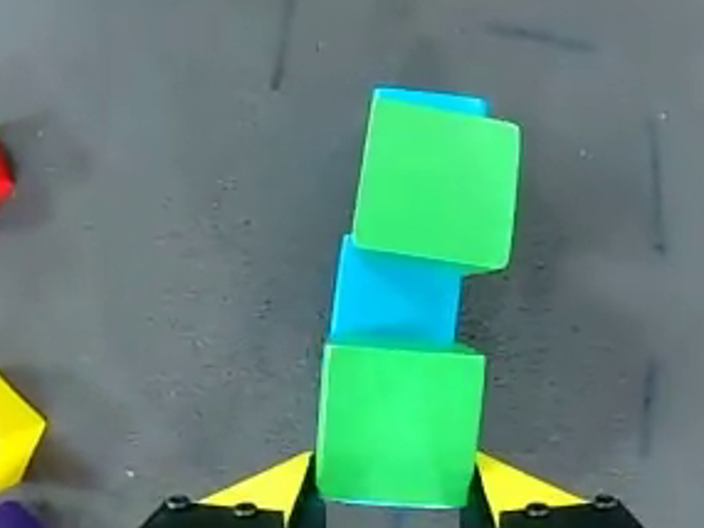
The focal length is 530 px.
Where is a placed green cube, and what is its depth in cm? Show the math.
Location: (398, 405)
Edge pixels: (321, 417), (478, 430)
Span in the image = √((478 - 321)² + (430 - 417)²) = 158 px
Physical span ≈ 2.8 cm
Distance = focal length × physical span / span in the image = 530 × 2.8 / 158 = 9.4 cm
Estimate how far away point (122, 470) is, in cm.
13.9
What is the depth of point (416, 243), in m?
0.097
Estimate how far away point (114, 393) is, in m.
0.140
